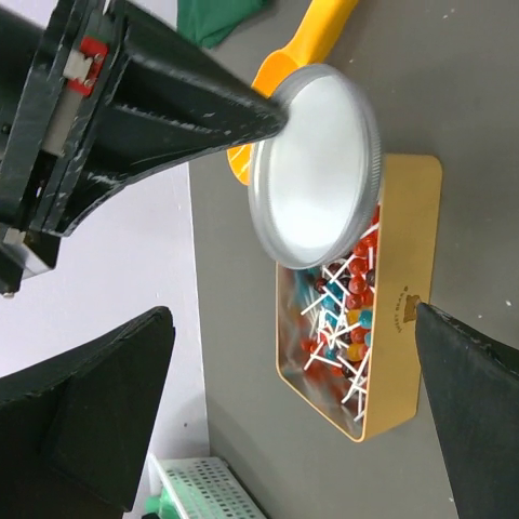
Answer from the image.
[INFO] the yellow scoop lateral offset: right: 21 mm
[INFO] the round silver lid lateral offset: right: 9 mm
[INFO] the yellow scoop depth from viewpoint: 286 mm
